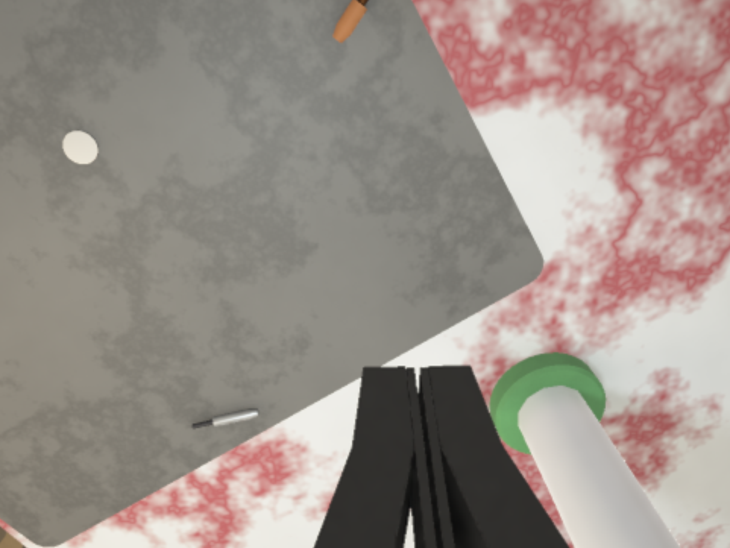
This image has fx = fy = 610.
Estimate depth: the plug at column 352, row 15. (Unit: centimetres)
35.3
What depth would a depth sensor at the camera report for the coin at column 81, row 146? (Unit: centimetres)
37.8
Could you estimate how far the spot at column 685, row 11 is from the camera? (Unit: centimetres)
37.9
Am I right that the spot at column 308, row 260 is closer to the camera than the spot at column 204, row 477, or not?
Yes
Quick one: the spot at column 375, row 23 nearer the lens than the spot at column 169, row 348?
Yes
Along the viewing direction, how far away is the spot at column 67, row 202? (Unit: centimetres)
39.4
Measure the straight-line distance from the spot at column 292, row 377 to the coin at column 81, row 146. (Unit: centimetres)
21.7
